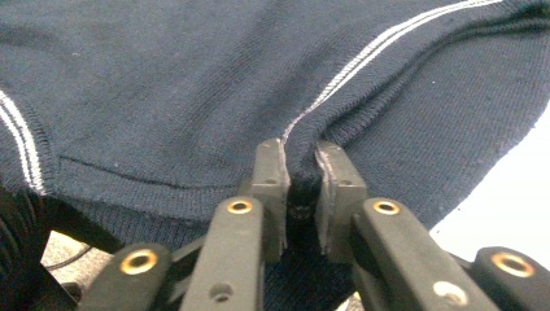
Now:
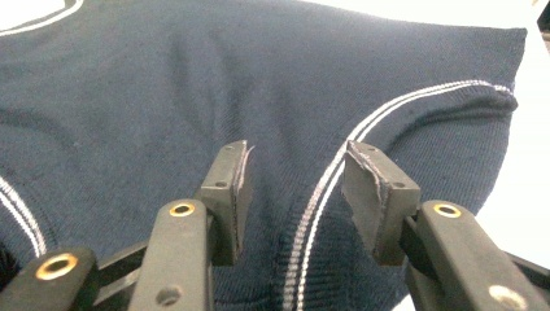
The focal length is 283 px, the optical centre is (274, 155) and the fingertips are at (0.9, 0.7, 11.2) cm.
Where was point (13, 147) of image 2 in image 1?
[10, 62]
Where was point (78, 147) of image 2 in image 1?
[77, 56]
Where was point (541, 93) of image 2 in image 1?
out of view
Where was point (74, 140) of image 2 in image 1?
[72, 50]
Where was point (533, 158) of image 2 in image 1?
out of view
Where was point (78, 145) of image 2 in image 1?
[77, 55]
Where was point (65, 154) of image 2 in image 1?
[63, 66]
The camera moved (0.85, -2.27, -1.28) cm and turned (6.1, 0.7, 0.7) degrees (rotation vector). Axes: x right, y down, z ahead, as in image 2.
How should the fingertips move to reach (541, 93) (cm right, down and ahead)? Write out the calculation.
Same point in image 1: out of view, so can't triangulate
Depth by eye ~ 20.5 cm
Right of the camera ~ 19.5 cm
Down from the camera ~ -4.5 cm
Offset = (right, down, depth) - fingertips = (19.5, -4.5, 20.5) - (0.9, 0.7, 11.2) = (18.6, -5.2, 9.3) cm
Would the fingertips close on that exact spot? no
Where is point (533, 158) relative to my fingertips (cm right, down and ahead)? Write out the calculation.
Same point in image 1: out of view, so can't triangulate
Depth by eye ~ 16.5 cm
Right of the camera ~ 15.3 cm
Down from the camera ~ 0.2 cm
Offset = (right, down, depth) - fingertips = (15.3, 0.2, 16.5) - (0.9, 0.7, 11.2) = (14.4, -0.5, 5.3) cm
Would the fingertips close on that exact spot? no
